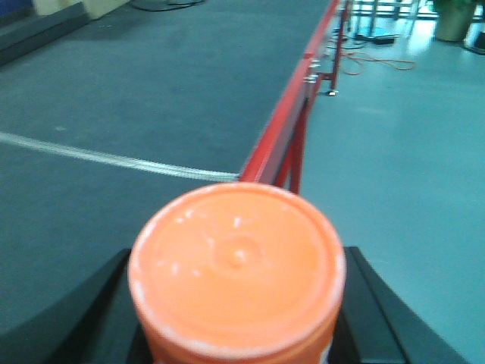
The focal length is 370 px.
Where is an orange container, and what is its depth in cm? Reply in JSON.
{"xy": [236, 265], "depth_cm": 8.7}
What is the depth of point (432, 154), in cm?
190.4
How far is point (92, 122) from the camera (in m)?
0.831
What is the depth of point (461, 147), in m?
1.937
